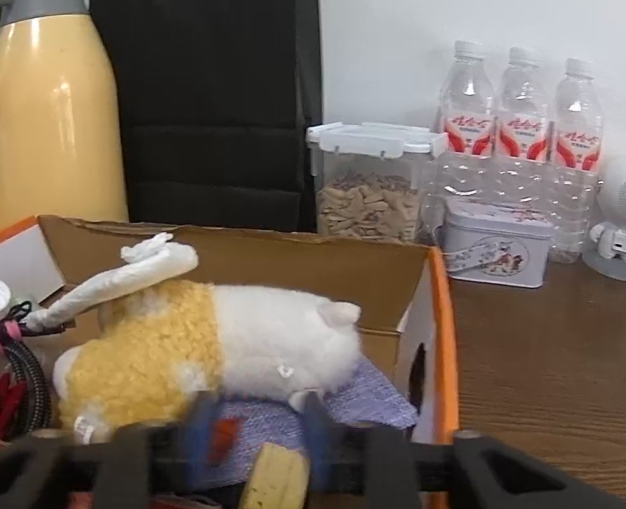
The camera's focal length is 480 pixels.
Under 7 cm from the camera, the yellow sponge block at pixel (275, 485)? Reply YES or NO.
NO.
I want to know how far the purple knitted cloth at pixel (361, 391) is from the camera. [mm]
223 mm.
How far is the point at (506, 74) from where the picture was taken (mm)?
472 mm.
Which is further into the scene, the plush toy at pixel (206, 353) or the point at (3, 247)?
The point at (3, 247).
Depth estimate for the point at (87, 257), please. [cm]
37 cm.
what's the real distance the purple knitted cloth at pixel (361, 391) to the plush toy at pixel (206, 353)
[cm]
8 cm.
